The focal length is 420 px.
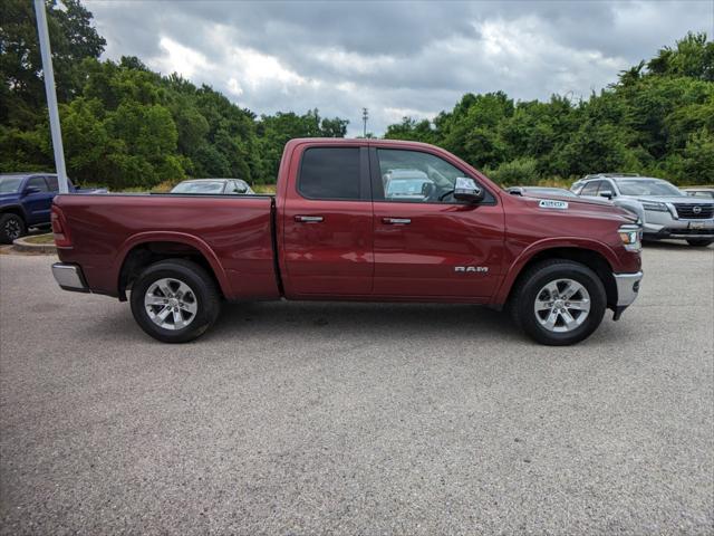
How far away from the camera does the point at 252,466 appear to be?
243 centimetres

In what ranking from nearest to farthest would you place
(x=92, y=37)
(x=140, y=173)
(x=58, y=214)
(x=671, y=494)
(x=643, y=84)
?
(x=671, y=494) < (x=58, y=214) < (x=140, y=173) < (x=643, y=84) < (x=92, y=37)

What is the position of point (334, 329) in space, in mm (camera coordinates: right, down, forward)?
(-252, 682, 4660)

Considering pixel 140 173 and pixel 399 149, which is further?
pixel 140 173

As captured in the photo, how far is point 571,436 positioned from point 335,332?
2.49 meters

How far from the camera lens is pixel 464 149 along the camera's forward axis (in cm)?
4822

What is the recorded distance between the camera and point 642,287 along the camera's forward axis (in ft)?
22.1

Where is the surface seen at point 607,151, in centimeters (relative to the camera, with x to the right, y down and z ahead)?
(1916, -892, 3238)

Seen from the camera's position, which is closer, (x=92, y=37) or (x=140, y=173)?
(x=140, y=173)

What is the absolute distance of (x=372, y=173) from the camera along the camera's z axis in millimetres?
4203

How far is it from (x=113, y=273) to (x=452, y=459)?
3.62 metres

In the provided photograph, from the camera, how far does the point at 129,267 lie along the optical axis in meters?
4.34

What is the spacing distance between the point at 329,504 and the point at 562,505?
1185 millimetres

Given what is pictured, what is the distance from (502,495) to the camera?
87.2 inches

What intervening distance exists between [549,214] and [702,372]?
1877 mm

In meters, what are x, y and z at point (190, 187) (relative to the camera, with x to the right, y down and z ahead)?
(-4.44, -2.15, 11.27)

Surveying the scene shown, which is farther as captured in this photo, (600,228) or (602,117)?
(602,117)

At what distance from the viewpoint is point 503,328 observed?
4.76 m

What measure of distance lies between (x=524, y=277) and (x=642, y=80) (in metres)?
52.5

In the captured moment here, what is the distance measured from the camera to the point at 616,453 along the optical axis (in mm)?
2568

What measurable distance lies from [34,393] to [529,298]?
14.1ft

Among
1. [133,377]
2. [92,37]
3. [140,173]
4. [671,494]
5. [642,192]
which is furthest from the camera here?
[92,37]

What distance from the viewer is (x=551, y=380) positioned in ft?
11.6
